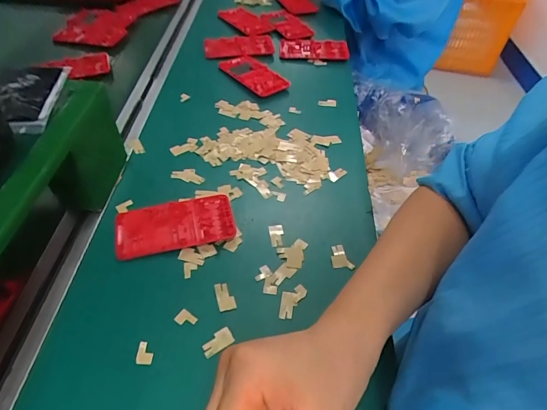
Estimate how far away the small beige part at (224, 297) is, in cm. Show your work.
Opposite edges: (220, 283), (228, 311)
Actual span ≈ 2.8 cm
Span in pixels = √((228 - 220)² + (311 - 283)²) = 29 px
Focal length ≈ 370 px
Distance = focal length × actual span / span in pixels = 370 × 2.8 / 29 = 35.7 cm
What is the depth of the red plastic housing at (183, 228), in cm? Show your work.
Opposite edges: (115, 238), (233, 213)
Actual span ≈ 13.1 cm
Span in pixels = √((233 - 115)² + (238 - 213)²) = 121 px
Distance = focal length × actual span / span in pixels = 370 × 13.1 / 121 = 40.1 cm
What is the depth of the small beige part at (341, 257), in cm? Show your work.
Opposite edges: (336, 245), (351, 270)
Actual span ≈ 3.2 cm
Span in pixels = √((351 - 336)² + (270 - 245)²) = 29 px
Distance = focal length × actual span / span in pixels = 370 × 3.2 / 29 = 40.8 cm
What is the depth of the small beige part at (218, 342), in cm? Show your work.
Opposite edges: (203, 352), (232, 333)
Actual span ≈ 3.0 cm
Span in pixels = √((232 - 203)² + (352 - 333)²) = 35 px
Distance = focal length × actual span / span in pixels = 370 × 3.0 / 35 = 31.7 cm
